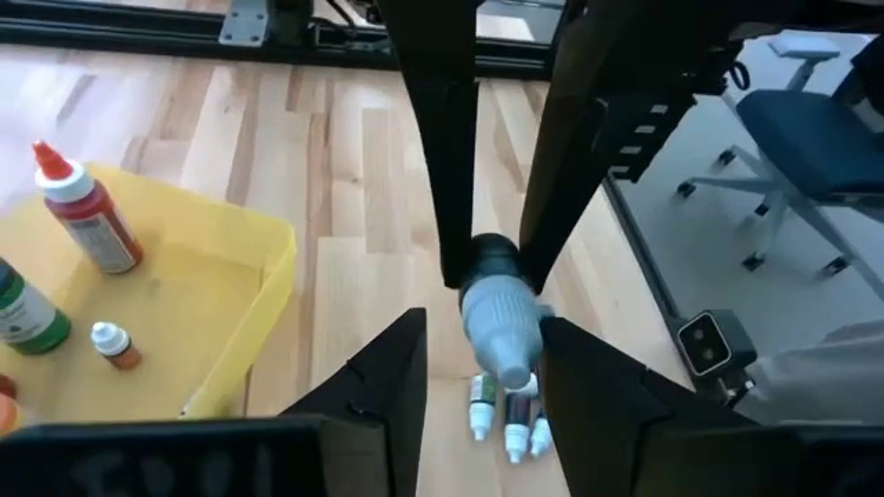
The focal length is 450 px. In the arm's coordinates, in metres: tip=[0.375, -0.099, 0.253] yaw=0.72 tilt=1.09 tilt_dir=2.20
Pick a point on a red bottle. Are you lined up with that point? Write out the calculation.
Red bottle: at (80, 206)
Going straight down, the gripper lands at: (487, 330)
Gap right in the picture ≈ -0.237 m
Gap up in the picture ≈ 0.165 m
Picture right, in the arm's axes = (cos(yaw), sin(yaw)) = (cos(0.72), sin(0.72)) = (0.752, 0.659)
Picture up, in the arm's axes = (-sin(yaw), cos(yaw)) = (-0.659, 0.752)
Move = gap right × picture right + gap up × picture up = -0.237 × (0.752, 0.659) + 0.165 × (-0.659, 0.752) = (-0.287, -0.032) m
Target = tip + move = (0.375, -0.099) + (-0.287, -0.032) = (0.088, -0.131) m
Distance to move = √((-0.287)² + (-0.032)²) = 0.289 m
Lined up (within 0.02 m)? 0.289 ≥ 0.02, so no
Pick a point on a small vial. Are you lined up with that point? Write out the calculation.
Small vial: at (112, 340)
Going straight down, the gripper lands at: (487, 330)
Gap right in the picture ≈ -0.199 m
Gap up in the picture ≈ 0.093 m (measured parallel to the ground, though from here the point appears below the landing spot)
Picture right, in the arm's axes = (cos(yaw), sin(yaw)) = (cos(0.72), sin(0.72)) = (0.752, 0.659)
Picture up, in the arm's axes = (-sin(yaw), cos(yaw)) = (-0.659, 0.752)
Move = gap right × picture right + gap up × picture up = -0.199 × (0.752, 0.659) + 0.093 × (-0.659, 0.752) = (-0.211, -0.061) m
Target = tip + move = (0.375, -0.099) + (-0.211, -0.061) = (0.164, -0.160) m
Distance to move = √((-0.211)² + (-0.061)²) = 0.220 m
Lined up (within 0.02 m)? 0.220 ≥ 0.02, so no
